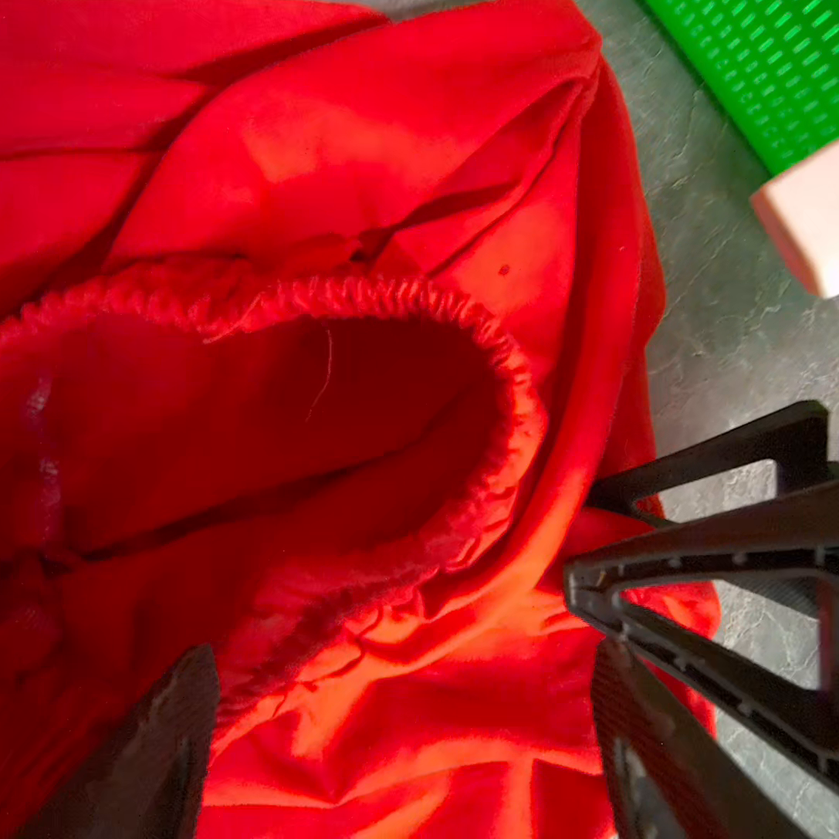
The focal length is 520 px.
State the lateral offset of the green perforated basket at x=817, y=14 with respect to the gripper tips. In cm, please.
19.0cm right.

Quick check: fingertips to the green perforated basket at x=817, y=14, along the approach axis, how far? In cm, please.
21.3cm.

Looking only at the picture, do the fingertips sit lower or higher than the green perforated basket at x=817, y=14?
Lower.

